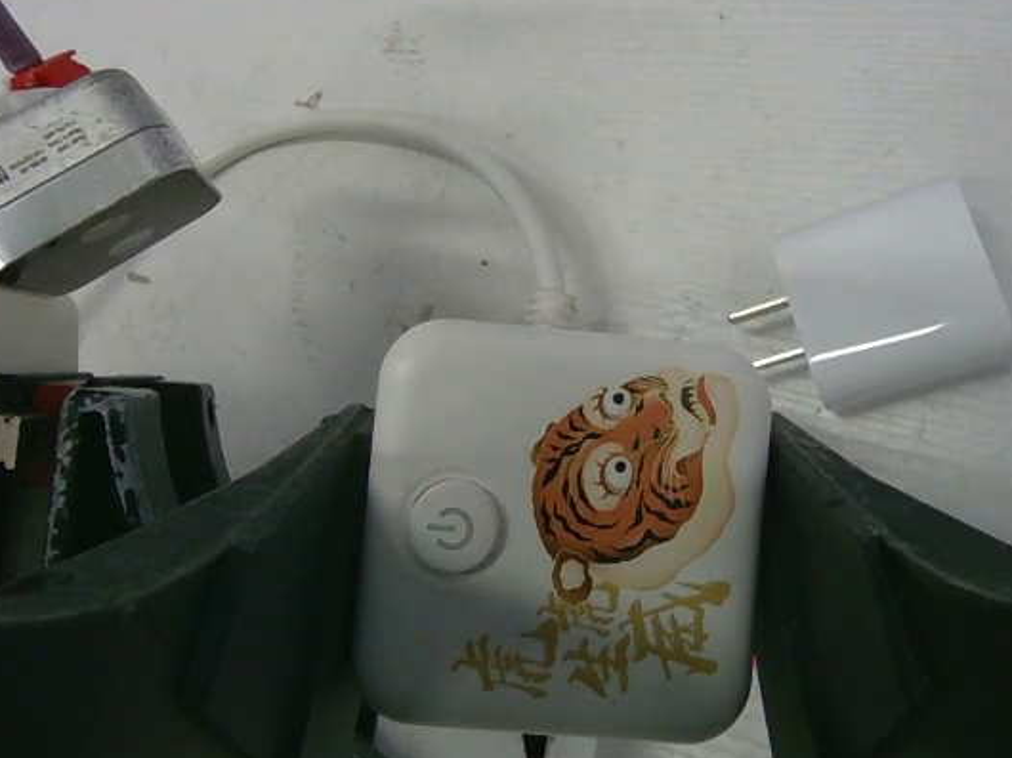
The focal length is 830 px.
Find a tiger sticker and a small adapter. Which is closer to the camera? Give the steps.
Tiger sticker: at (631, 457), depth ≈ 10.9 cm
Small adapter: at (894, 300), depth ≈ 17.7 cm
Comparison: 10.9 < 17.7
Closer to the camera: tiger sticker
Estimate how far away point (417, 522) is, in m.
0.108
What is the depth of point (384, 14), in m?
0.282
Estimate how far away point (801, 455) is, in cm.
11.3
